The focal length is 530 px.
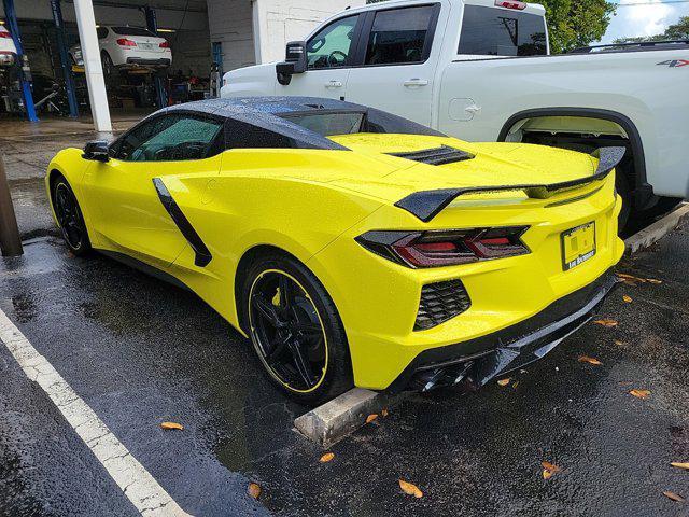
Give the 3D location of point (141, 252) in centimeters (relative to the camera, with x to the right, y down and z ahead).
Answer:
(-142, -4, 372)

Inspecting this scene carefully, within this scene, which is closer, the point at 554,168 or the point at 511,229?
the point at 511,229

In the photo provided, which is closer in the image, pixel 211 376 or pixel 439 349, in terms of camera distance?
pixel 439 349

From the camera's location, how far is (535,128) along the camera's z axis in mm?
4543

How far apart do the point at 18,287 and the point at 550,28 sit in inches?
836

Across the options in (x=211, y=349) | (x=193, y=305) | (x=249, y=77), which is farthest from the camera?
(x=249, y=77)

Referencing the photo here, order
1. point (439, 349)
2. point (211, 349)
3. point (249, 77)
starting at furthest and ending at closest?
1. point (249, 77)
2. point (211, 349)
3. point (439, 349)

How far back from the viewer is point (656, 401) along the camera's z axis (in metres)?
2.84

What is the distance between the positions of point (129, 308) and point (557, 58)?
12.3 feet

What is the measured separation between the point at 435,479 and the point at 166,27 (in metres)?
24.9

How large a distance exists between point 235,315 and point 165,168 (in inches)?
44.2

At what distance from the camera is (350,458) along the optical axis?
7.85 ft

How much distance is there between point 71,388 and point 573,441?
8.51 ft

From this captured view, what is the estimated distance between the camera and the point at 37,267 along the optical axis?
468 cm

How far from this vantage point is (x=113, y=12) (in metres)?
21.4

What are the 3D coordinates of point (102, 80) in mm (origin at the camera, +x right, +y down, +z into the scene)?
(-6378, -4702, 14039)

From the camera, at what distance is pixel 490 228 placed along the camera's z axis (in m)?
2.17

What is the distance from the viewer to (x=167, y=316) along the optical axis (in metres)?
3.81

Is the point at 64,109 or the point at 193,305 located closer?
the point at 193,305

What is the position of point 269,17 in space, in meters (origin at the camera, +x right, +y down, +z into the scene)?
(-2.46, -7.92, 17.52)

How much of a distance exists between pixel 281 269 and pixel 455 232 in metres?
0.88

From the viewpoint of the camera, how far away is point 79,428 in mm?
2553

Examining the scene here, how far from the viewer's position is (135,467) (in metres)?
2.30
